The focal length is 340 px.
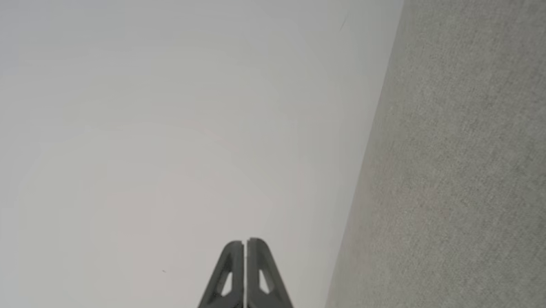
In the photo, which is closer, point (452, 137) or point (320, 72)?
point (452, 137)

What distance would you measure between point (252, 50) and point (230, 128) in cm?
11.0

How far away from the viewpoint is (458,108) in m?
0.24

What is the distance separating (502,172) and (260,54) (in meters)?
0.34

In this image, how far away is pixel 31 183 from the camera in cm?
48.1

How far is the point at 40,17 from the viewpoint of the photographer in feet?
1.42

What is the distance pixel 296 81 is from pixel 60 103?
0.33 meters

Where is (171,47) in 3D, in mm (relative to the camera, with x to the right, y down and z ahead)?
(-135, -141, 457)

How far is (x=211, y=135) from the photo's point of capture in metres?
0.50

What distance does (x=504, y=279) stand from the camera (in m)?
0.18

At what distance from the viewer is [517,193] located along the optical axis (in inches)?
7.22

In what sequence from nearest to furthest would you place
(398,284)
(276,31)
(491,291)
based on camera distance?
1. (491,291)
2. (398,284)
3. (276,31)

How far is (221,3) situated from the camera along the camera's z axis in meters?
0.45

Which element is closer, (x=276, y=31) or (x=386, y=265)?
(x=386, y=265)

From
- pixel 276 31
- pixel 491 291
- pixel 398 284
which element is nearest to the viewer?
pixel 491 291

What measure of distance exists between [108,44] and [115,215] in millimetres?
253

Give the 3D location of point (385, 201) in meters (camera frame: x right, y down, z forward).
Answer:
(0.114, 0.049, 0.355)

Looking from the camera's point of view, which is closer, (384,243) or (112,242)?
(384,243)

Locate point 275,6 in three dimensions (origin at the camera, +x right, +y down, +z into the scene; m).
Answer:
(0.002, -0.190, 0.463)

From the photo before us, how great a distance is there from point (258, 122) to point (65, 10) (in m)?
0.29

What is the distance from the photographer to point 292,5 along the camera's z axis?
1.529 feet

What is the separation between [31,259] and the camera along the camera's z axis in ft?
1.69

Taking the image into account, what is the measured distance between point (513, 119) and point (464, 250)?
0.08 metres
